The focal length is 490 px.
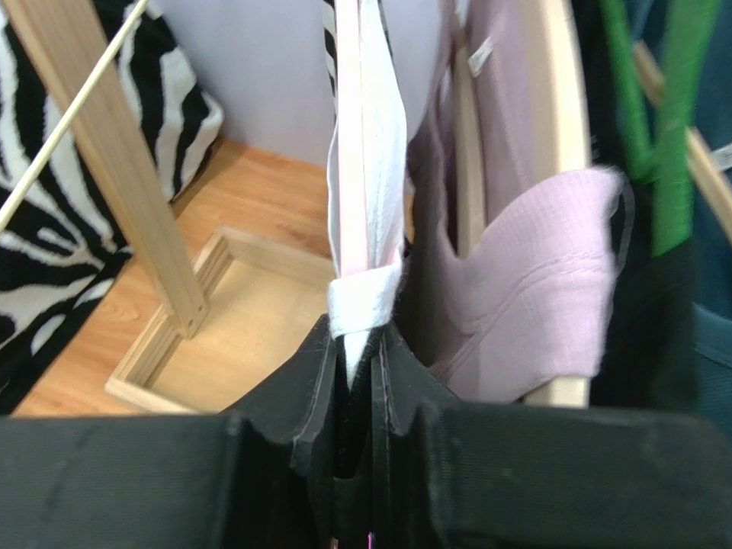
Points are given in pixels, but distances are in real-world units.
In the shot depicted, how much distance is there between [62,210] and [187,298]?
0.169 m

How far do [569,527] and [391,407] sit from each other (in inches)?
2.11

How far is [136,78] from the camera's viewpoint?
0.575 metres

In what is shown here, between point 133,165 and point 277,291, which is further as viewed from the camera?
point 277,291

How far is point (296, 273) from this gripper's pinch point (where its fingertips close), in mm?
480

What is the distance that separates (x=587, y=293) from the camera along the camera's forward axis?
4.26 inches

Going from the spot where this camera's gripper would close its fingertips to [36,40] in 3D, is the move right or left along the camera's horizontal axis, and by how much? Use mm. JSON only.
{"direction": "left", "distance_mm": 186}

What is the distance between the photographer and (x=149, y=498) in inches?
1.21

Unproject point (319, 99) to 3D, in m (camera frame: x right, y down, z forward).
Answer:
(-0.064, -0.236, 0.658)

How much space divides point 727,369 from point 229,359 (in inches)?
18.84

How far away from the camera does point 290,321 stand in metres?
0.598

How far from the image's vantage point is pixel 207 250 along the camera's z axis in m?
0.595

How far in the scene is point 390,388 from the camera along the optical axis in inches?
3.59

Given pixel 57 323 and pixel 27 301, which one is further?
pixel 57 323

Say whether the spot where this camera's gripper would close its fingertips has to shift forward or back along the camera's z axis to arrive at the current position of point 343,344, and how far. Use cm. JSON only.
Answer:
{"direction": "back", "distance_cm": 3.4}

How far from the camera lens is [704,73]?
9.58 inches

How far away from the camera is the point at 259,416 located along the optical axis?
0.252 feet

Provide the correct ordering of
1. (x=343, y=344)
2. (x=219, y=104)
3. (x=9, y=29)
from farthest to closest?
(x=219, y=104)
(x=9, y=29)
(x=343, y=344)

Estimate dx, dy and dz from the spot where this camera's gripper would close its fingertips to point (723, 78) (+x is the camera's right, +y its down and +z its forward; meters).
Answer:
(0.174, -0.109, 0.084)

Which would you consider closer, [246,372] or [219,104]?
[246,372]

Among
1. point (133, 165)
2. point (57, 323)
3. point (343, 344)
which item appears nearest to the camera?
point (343, 344)

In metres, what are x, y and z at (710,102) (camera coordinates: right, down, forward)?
(0.166, -0.083, 0.239)

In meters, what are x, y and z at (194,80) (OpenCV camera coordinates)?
(-0.228, -0.259, 0.644)

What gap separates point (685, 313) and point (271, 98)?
0.649 metres

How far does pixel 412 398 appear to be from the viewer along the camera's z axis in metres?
0.086

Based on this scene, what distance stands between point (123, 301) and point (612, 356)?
0.599 m

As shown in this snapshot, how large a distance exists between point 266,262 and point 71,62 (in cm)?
35.3
